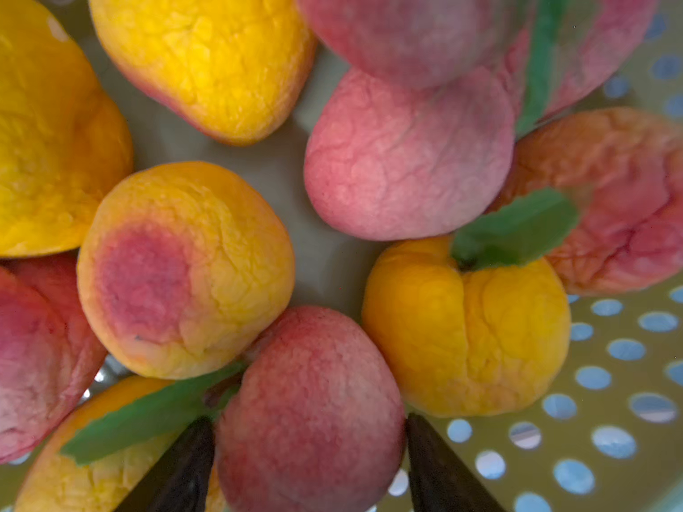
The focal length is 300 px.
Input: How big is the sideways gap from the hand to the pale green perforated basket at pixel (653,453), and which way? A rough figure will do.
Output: 9 cm right.
